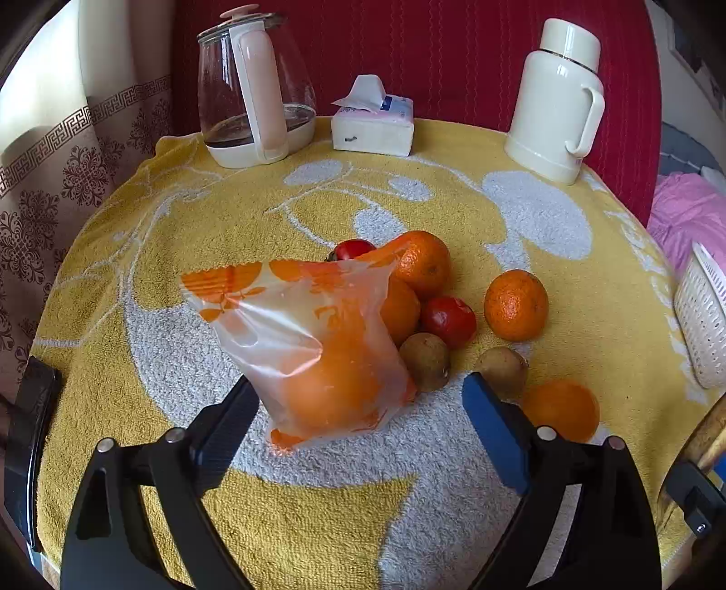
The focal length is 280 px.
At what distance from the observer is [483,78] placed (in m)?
0.52

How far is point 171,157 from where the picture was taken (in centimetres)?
28.0

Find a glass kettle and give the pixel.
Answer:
(254, 91)

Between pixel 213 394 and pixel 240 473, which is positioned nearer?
pixel 240 473

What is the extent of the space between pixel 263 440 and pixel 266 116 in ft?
0.83

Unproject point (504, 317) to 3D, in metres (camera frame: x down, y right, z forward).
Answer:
(0.010, 0.075, 0.132)

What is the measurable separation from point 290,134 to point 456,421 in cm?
31.5

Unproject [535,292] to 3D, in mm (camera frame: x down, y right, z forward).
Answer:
(-4, 93, 128)

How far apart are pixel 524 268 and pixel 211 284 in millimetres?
201

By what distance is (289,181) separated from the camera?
0.807 feet

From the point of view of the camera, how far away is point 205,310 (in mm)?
80

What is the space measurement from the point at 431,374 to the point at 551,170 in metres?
0.35

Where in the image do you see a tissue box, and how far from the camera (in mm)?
(375,123), 265 mm

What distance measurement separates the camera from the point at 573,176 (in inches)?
11.29

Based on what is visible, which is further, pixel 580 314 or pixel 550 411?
pixel 580 314

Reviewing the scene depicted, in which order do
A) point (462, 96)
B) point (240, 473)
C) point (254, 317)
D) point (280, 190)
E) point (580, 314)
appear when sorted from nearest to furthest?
point (254, 317)
point (240, 473)
point (580, 314)
point (280, 190)
point (462, 96)

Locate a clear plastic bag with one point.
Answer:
(313, 336)

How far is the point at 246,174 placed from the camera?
269 mm

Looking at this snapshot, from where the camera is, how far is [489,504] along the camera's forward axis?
9.2 cm

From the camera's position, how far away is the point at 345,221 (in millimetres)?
207

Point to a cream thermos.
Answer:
(558, 95)
